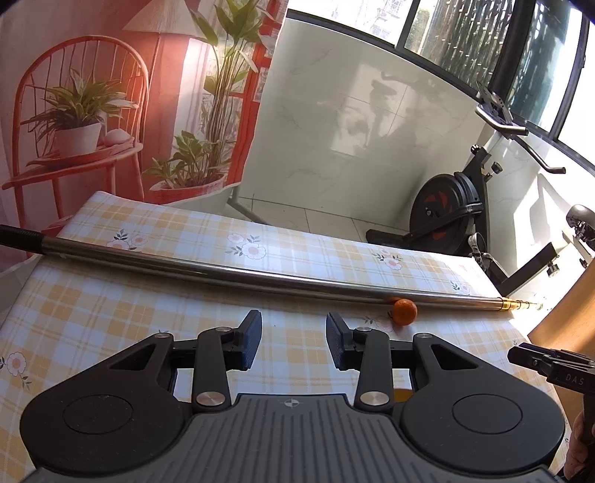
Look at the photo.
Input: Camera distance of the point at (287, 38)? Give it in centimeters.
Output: 98.6 cm from the camera.
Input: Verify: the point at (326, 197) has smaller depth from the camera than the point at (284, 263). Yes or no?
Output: no
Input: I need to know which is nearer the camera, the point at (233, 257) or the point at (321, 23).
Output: Should be the point at (233, 257).
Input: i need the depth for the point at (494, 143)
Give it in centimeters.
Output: Depth: 95.2 cm.
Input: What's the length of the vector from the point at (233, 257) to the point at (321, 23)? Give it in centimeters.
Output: roughly 126.4 cm
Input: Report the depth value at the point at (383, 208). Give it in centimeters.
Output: 163.3 cm, roughly.
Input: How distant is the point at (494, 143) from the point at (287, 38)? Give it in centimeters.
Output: Roughly 105.4 cm.
